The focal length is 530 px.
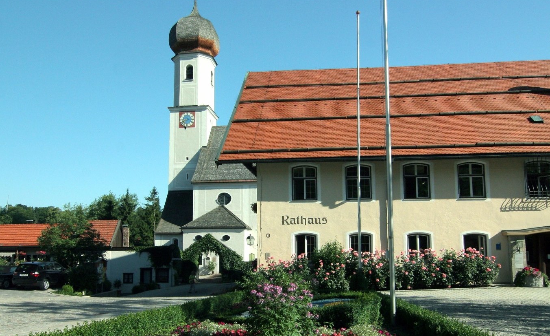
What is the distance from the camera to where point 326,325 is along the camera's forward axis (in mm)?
11484

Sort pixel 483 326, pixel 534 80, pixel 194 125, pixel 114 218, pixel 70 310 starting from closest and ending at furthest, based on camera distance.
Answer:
1. pixel 483 326
2. pixel 70 310
3. pixel 534 80
4. pixel 194 125
5. pixel 114 218

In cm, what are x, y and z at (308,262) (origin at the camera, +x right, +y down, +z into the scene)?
(138, 394, 2206)

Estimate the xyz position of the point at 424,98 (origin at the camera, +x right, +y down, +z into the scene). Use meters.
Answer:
(7.43, -3.44, 26.63)

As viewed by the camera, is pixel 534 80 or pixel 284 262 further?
pixel 534 80

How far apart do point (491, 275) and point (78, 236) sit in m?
28.1

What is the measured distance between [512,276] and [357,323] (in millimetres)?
12777

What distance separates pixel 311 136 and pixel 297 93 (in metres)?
4.55

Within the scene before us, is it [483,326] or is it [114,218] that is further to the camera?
[114,218]

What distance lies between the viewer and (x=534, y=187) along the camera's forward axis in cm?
2283

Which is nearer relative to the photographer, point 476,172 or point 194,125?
point 476,172

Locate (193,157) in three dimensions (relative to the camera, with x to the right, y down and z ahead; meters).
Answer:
(-8.02, -1.06, 51.66)

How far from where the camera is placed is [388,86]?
1469 centimetres

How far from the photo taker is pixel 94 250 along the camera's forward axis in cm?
3734

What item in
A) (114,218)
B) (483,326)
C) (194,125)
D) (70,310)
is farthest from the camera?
(114,218)

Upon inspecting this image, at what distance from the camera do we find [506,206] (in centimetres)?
2278

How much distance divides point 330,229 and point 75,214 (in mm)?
23228

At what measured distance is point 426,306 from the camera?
1568cm

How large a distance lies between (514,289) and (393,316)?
9532 millimetres

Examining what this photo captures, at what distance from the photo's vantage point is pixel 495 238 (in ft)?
74.2

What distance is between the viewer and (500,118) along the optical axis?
2432 centimetres

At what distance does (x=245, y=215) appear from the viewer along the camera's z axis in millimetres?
46527

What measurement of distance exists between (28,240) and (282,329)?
43866 millimetres
